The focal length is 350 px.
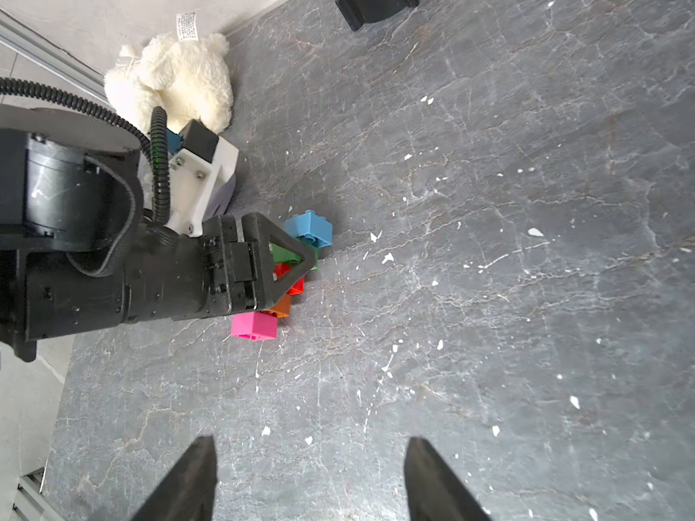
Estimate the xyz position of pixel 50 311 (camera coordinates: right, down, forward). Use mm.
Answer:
(-156, 25, 171)

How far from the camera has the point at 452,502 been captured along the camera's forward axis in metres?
0.071

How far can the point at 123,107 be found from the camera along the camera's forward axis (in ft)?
1.534

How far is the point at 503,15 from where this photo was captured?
0.314 meters

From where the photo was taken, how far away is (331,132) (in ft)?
1.259

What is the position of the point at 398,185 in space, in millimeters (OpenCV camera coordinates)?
(45, -65, 329)

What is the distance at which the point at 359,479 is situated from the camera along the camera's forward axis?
290mm

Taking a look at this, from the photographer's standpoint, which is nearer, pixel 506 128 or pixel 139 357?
pixel 506 128

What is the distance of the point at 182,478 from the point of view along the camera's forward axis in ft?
0.237

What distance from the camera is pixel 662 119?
24.5 cm

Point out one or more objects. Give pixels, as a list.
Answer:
- lilac case (225,196)

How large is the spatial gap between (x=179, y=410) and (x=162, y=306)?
25.3cm

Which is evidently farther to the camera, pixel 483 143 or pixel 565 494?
pixel 483 143

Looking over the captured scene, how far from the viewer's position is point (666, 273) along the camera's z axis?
22.9 cm

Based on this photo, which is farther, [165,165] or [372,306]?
[372,306]

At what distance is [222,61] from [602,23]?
415mm

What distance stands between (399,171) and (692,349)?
22.2cm

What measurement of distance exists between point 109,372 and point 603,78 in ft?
2.162
